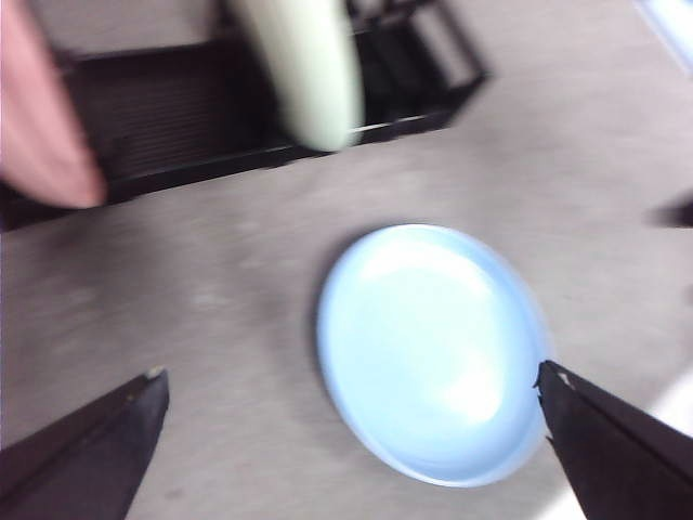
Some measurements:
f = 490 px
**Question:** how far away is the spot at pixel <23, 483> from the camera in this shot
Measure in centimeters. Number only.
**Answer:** 7.6

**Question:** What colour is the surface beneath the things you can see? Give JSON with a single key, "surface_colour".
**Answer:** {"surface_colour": "greyish brown"}

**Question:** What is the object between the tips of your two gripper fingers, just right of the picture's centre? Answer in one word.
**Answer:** Plate

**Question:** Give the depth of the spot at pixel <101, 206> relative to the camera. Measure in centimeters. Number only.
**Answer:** 34.7

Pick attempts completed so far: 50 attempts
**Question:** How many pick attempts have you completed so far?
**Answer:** 50 attempts

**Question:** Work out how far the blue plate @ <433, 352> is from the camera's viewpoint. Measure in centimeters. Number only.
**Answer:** 40.3

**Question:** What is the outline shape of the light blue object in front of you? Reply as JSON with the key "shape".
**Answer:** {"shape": "round"}

